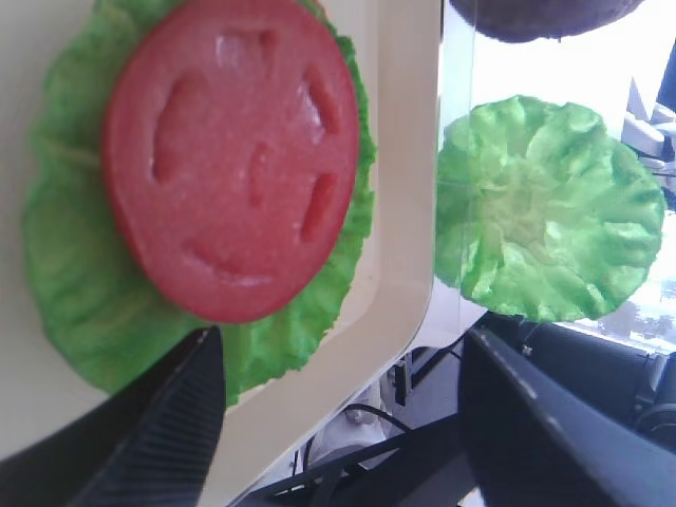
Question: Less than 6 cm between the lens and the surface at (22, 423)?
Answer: No

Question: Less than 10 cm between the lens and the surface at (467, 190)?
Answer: No

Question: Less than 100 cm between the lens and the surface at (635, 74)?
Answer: Yes

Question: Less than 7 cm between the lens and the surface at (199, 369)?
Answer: No

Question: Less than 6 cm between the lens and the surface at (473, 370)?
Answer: No

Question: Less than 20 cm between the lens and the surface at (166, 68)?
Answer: Yes

